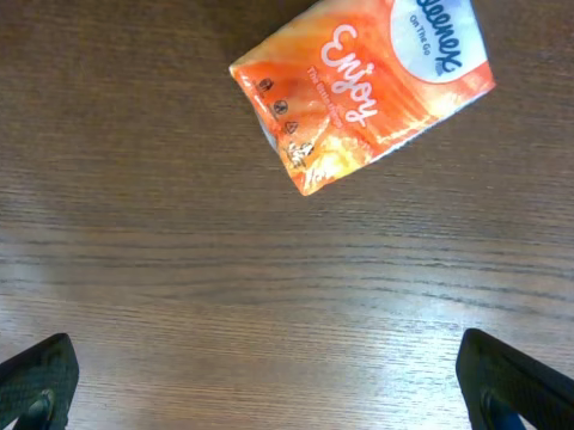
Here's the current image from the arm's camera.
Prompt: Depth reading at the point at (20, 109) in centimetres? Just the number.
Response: 15.0

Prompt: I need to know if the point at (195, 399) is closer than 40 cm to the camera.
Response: yes

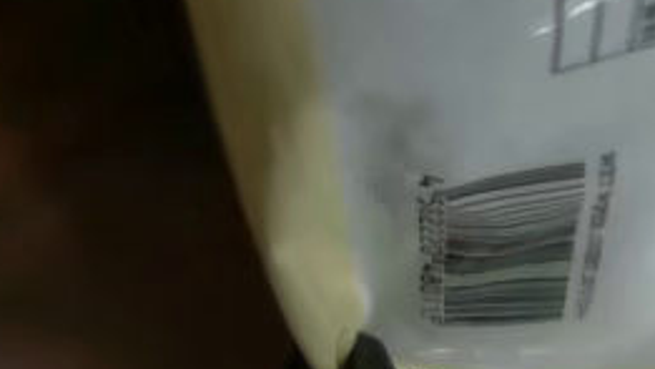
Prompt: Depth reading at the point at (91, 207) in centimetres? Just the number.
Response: 9.5

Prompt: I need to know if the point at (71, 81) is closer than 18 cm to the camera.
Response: yes

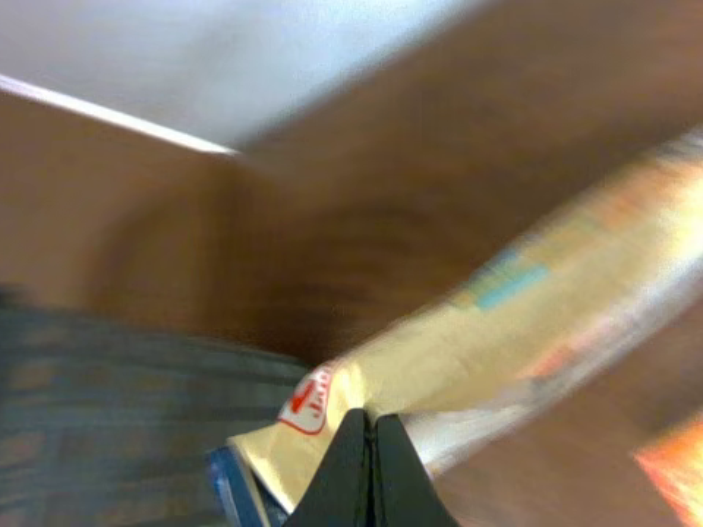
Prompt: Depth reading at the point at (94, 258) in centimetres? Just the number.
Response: 59.0

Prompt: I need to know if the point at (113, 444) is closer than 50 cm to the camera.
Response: yes

